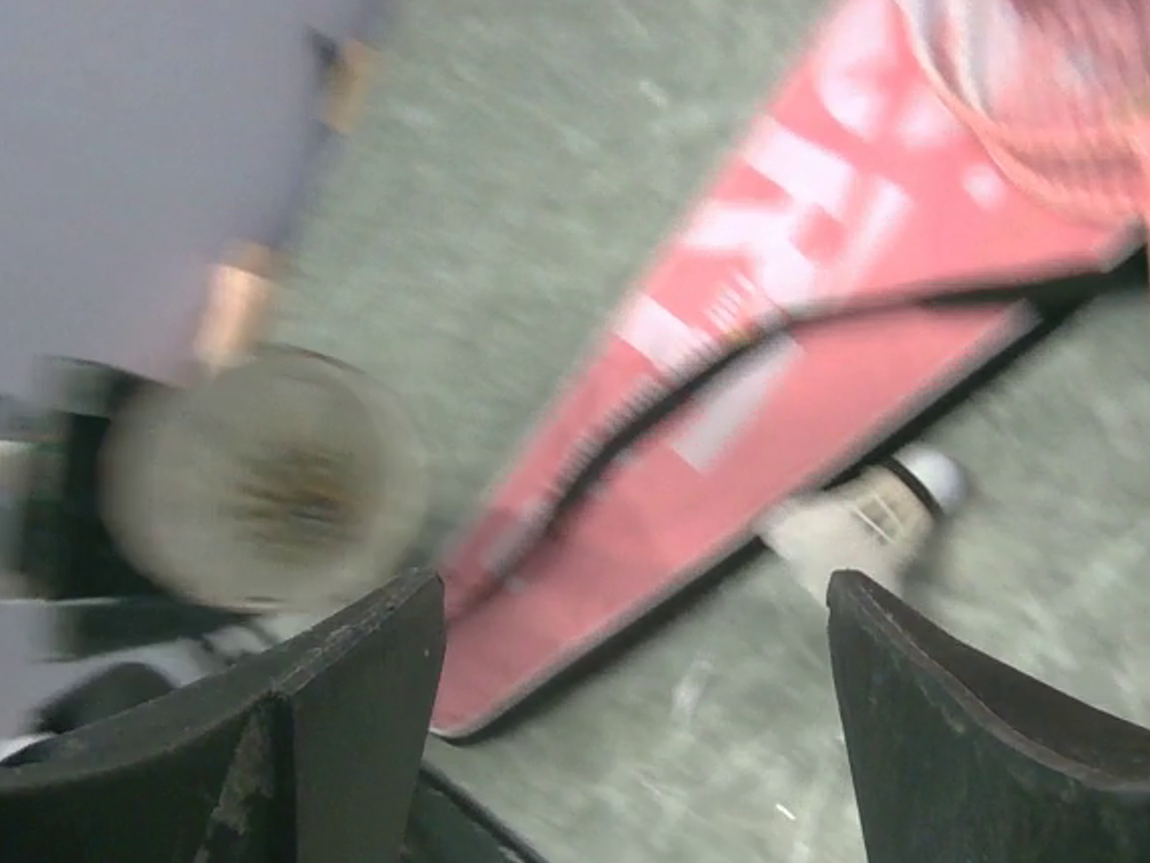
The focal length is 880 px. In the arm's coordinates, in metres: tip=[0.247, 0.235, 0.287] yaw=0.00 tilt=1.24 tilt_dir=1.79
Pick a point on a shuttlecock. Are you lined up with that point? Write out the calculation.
Shuttlecock: at (857, 528)
Where the gripper would land if it went straight down: (1004, 681)
Error right in the image: about -0.043 m
Error up in the image: about 0.062 m
Image right, in the arm's axes = (cos(yaw), sin(yaw)) = (cos(0.00), sin(0.00)) = (1.000, 0.000)
Image up, in the arm's axes = (-sin(yaw), cos(yaw)) = (0.000, 1.000)
Move = error right * image right + error up * image up = -0.043 * (1.000, 0.000) + 0.062 * (0.000, 1.000) = (-0.043, 0.062) m
New position = tip + move = (0.247, 0.235) + (-0.043, 0.062) = (0.204, 0.297) m
Distance to move = sqrt((-0.043)^2 + 0.062^2) = 0.075 m
Lined up (within 0.02 m)? 0.075 >= 0.02, so no
